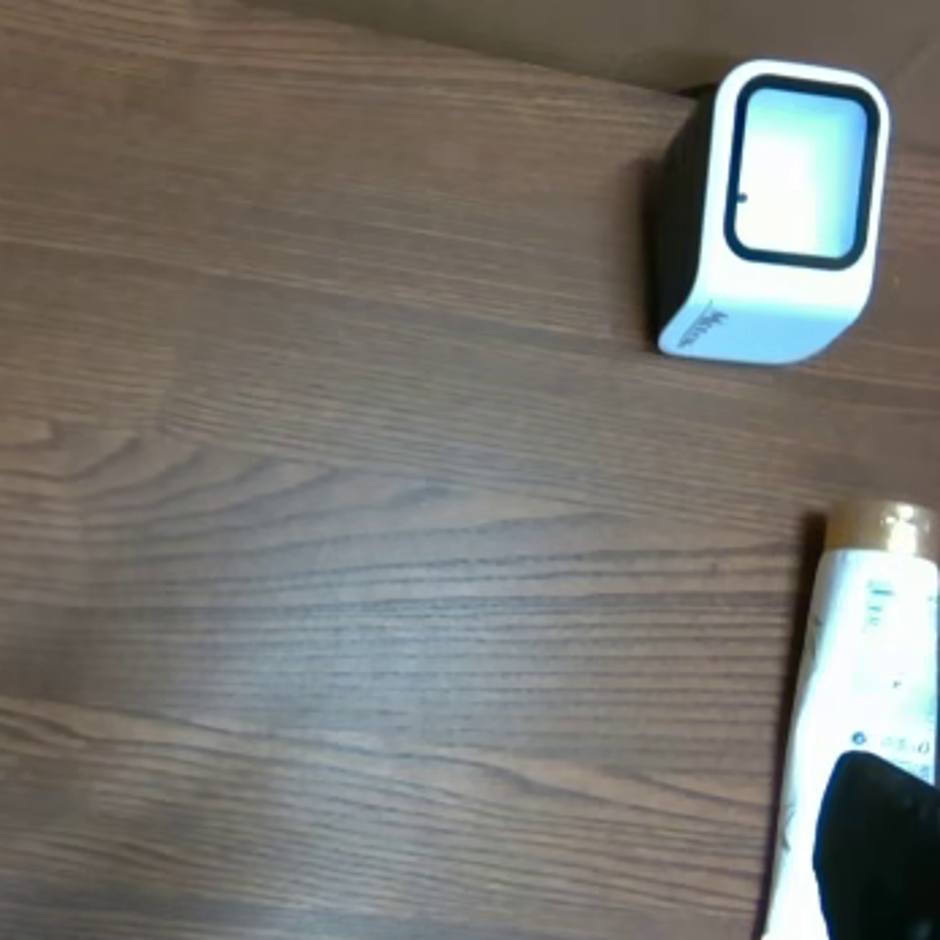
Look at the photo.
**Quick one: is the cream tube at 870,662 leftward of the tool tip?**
No.

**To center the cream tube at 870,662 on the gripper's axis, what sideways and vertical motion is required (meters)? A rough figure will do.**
Right 0.24 meters; down 0.17 meters.

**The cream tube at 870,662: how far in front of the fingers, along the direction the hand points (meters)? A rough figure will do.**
Approx. 0.25 meters.

